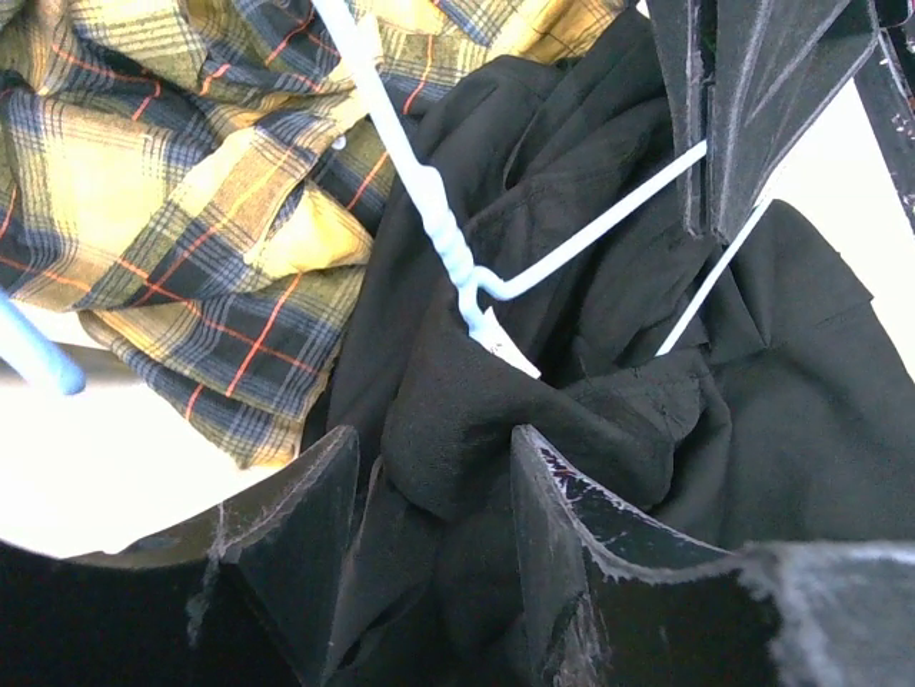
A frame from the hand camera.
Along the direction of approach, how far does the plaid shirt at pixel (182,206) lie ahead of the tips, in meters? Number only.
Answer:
0.136
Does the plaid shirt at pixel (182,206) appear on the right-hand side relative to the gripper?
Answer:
No.
